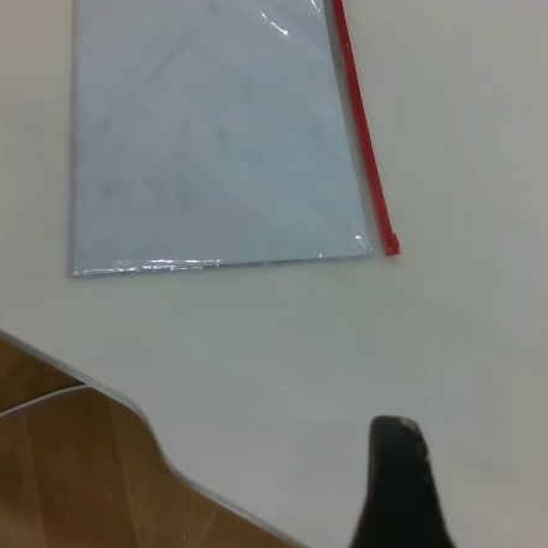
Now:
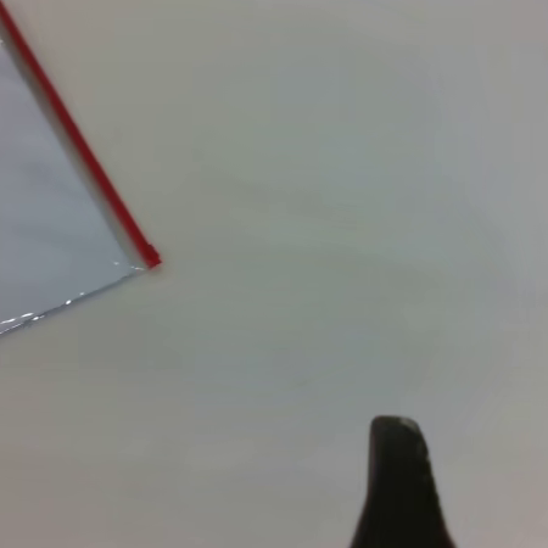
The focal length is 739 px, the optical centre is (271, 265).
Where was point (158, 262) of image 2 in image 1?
[397, 252]
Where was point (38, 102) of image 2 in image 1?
[335, 73]
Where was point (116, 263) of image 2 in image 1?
[358, 238]
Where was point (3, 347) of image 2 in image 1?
[238, 278]
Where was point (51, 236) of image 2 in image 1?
[308, 196]
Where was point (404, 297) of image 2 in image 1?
out of view
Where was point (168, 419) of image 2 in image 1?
[359, 398]
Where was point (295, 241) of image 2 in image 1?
[536, 280]
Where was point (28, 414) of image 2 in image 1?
[240, 344]
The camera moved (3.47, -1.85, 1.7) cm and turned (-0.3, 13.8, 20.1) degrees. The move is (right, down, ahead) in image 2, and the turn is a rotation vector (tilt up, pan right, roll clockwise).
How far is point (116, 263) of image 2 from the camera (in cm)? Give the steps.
Same point in image 1: (358, 238)
Lens distortion: small
Without the rotation = (358, 238) rotated by (0.3, -13.8, -20.1) degrees = (167, 237)
Parallax in x = 167 - 116 = 51 px
Pixels from centre = 167 - 271 = -104 px
Depth = (focal length * move right - pixels from centre * move ahead) / parallax = (739 * 3.47 - (-104) * 1.7) / 51 = (2564.33 - (-176.8)) / 51 = 2741.13 / 51 = 53.7 cm
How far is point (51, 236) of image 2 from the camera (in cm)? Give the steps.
Same point in image 1: (308, 196)
Lens distortion: small
Without the rotation = (308, 196) rotated by (0.3, -13.8, -20.1) degrees = (104, 213)
Parallax in x = 104 - 51 = 53 px
Pixels from centre = 104 - 271 = -167 px
Depth = (focal length * move right - pixels from centre * move ahead) / parallax = (739 * 3.47 - (-167) * 1.7) / 53 = (2564.33 - (-283.9)) / 53 = 2848.23 / 53 = 53.7 cm
